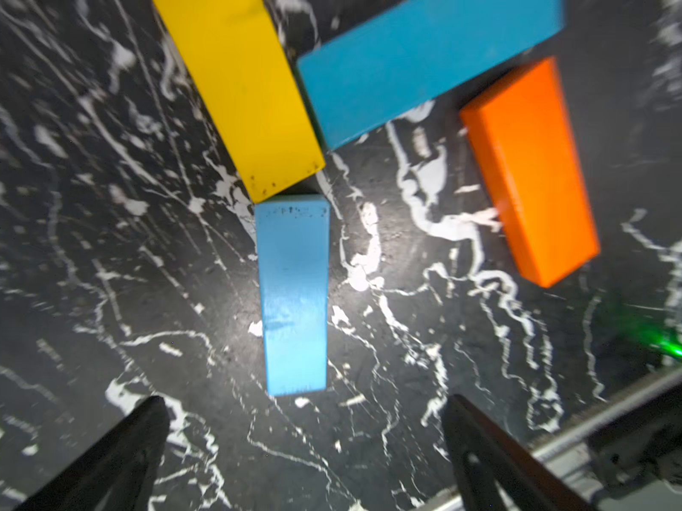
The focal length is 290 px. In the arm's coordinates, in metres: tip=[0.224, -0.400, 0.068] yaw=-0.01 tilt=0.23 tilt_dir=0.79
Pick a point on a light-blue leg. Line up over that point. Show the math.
Light-blue leg: at (294, 296)
Where the gripper would land: (294, 343)
Error right in the picture ≈ 0.000 m
Error up in the picture ≈ 0.023 m
Picture right, in the arm's axes = (cos(yaw), sin(yaw)) = (cos(-0.01), sin(-0.01)) = (1.000, -0.010)
Picture up, in the arm's axes = (-sin(yaw), cos(yaw)) = (0.010, 1.000)
Move = error right × picture right + error up × picture up = 0.000 × (1.000, -0.010) + 0.023 × (0.010, 1.000) = (0.000, 0.023) m
Target = tip + move = (0.224, -0.400) + (0.000, 0.023) = (0.224, -0.377) m
Length of the move = √(0.000² + 0.023²) = 0.023 m
Lined up already (within 0.02 m)? 0.023 ≥ 0.02, so no
